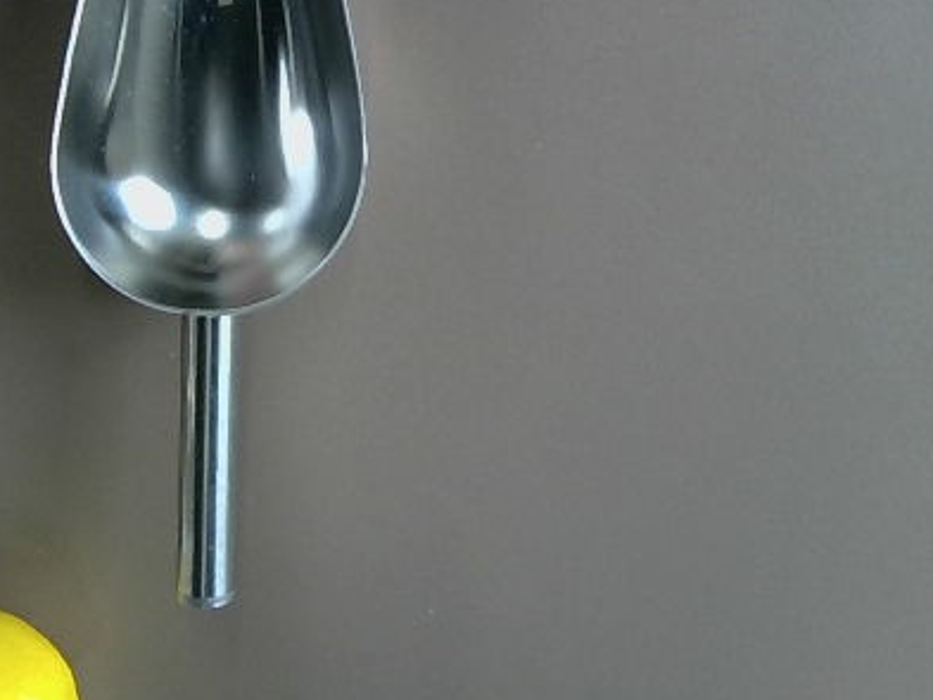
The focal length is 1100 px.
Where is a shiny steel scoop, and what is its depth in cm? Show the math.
Position in the image: (210, 138)
Edge pixels: (67, 230), (345, 230)
Apparent size = 345 - 67 = 278 px
Actual size ~ 8.6 cm
Distance from the camera = focal length * actual size / apparent size = 1100 * 8.6 / 278 = 34.0 cm
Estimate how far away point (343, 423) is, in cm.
40.0
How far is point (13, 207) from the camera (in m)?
0.385
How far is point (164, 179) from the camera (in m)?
0.354
